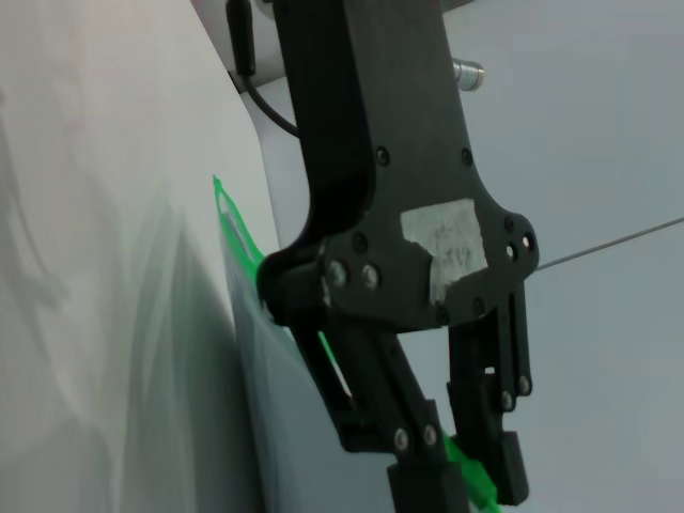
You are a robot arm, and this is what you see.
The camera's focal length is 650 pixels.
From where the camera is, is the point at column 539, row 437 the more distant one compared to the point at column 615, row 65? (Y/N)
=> N
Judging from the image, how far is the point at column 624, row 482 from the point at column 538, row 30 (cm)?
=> 39.3 centimetres
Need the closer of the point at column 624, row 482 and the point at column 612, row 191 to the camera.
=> The point at column 624, row 482
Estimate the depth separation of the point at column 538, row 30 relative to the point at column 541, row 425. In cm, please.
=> 12.9 centimetres
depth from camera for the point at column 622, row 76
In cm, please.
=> 55.2 centimetres
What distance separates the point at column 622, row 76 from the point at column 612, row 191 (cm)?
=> 11.1 centimetres
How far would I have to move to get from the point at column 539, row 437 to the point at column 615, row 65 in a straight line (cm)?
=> 32.0 centimetres
